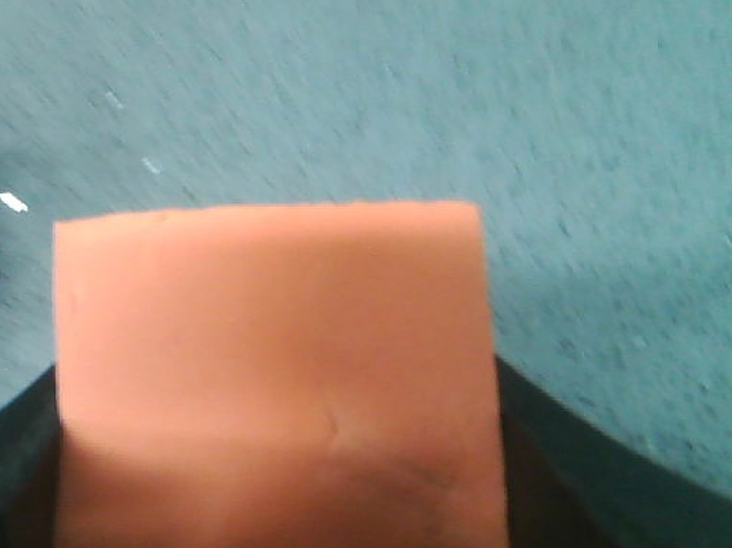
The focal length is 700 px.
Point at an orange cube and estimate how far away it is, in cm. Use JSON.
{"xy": [269, 386], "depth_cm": 8.7}
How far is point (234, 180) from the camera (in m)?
0.260
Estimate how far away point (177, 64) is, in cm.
28.3
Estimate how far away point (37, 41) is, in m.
0.290
